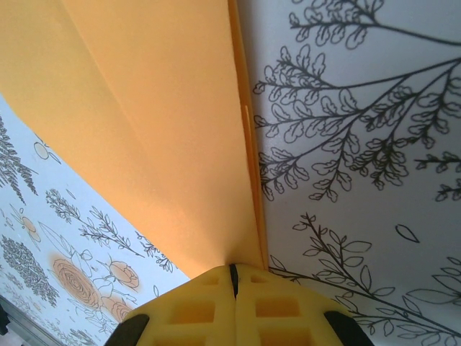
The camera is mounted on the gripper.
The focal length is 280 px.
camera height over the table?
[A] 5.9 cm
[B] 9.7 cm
A

